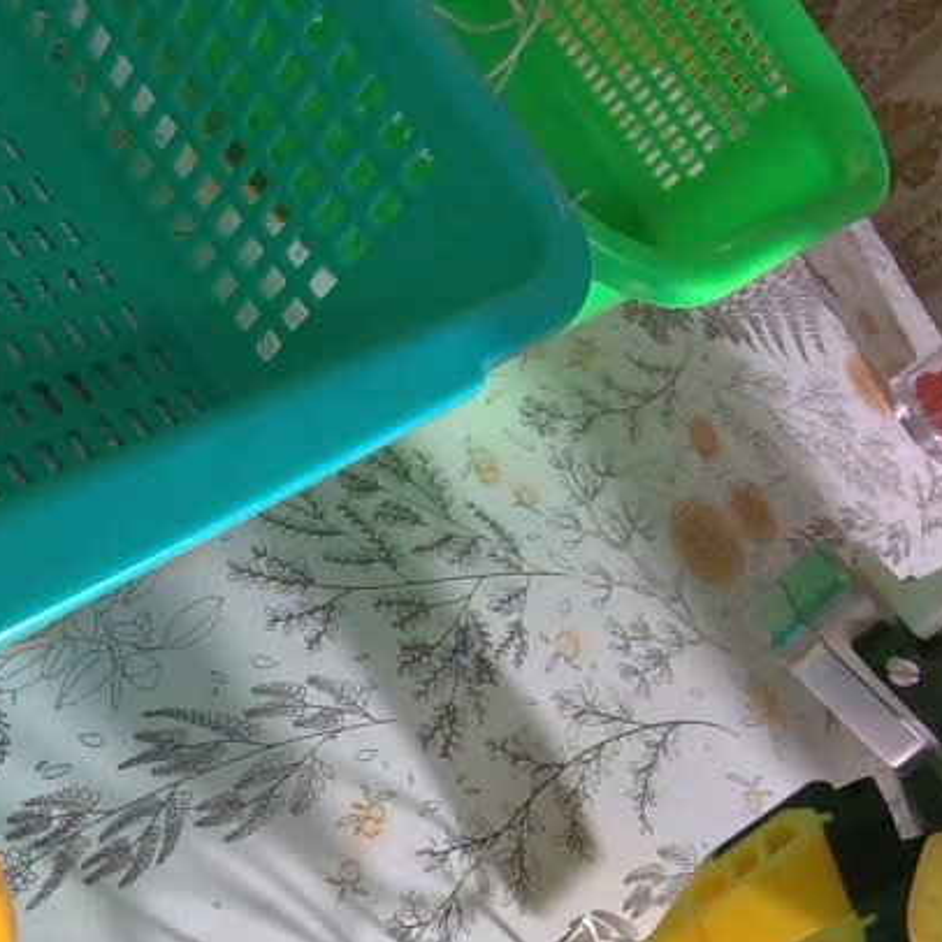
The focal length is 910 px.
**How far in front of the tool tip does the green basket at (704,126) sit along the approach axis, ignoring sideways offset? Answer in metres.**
0.392m.

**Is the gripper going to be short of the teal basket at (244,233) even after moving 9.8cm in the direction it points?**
Yes.

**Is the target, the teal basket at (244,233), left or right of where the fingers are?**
Left.

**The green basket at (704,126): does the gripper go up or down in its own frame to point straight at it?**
Up.

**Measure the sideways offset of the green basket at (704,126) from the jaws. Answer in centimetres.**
11.8cm to the right.

